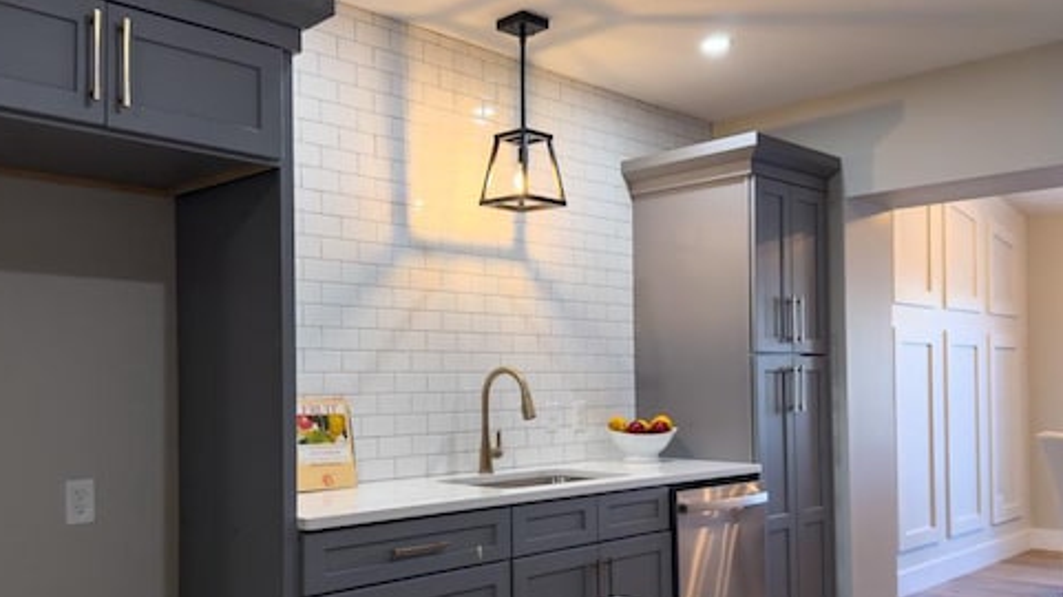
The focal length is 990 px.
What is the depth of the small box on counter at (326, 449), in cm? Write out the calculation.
Endpoints: (323, 396), (327, 491)
True size ≈ 30.8 cm
Apparent size = sqrt((327 - 323)^2 + (491 - 396)^2) = 95 px
Distance = focal length * true size / apparent size = 990 * 30.8 / 95 = 321.0 cm
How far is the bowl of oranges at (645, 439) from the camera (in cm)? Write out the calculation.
Endpoints: (608, 433), (677, 428)
True size ≈ 28.4 cm
Apparent size = sqrt((677 - 608)^2 + (433 - 428)^2) = 69 px
Distance = focal length * true size / apparent size = 990 * 28.4 / 69 = 407.5 cm
